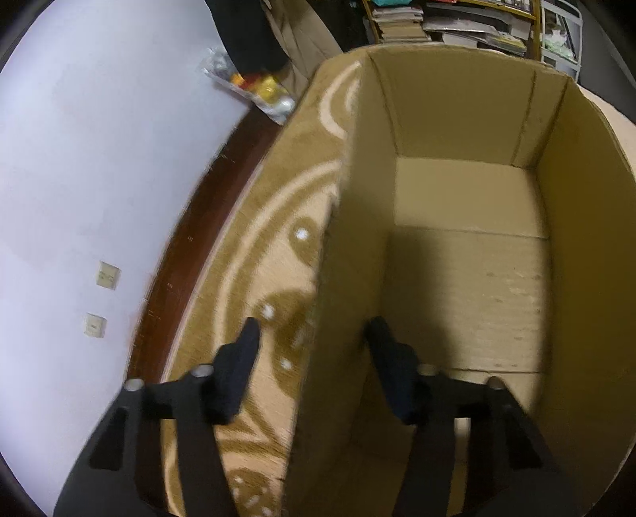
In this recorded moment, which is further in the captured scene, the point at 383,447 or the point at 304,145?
the point at 304,145

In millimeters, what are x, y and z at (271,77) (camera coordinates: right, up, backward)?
(-170, 710, -754)

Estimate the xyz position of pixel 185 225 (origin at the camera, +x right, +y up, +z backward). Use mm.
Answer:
(-540, 145, -920)

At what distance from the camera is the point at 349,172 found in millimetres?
81

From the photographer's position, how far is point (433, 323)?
0.147 m

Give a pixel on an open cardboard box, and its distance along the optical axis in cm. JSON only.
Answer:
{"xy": [469, 254], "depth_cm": 15.1}

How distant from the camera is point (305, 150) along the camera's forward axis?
266mm

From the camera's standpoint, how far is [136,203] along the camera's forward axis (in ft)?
2.338

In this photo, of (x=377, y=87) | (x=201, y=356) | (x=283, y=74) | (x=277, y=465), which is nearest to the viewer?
(x=377, y=87)

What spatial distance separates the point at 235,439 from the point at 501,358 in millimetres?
233

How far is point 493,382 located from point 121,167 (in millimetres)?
991

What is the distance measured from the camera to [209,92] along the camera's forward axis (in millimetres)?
779

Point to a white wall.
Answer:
[99,158]

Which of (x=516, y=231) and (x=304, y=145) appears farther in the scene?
(x=304, y=145)

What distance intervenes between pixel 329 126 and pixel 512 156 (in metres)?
0.208

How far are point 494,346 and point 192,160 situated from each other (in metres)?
1.078

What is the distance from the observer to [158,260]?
85.9 cm

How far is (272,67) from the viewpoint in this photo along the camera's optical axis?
2.291 ft

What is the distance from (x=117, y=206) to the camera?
25.46 inches
